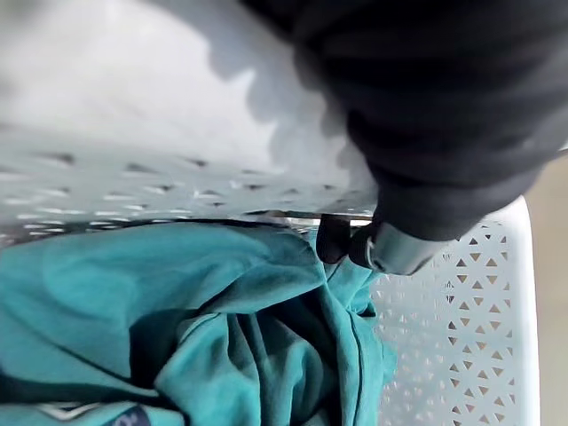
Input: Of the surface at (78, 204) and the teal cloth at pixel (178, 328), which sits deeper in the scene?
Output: the teal cloth at pixel (178, 328)
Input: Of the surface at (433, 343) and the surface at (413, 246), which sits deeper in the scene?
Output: the surface at (433, 343)
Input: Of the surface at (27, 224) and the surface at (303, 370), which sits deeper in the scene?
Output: the surface at (303, 370)
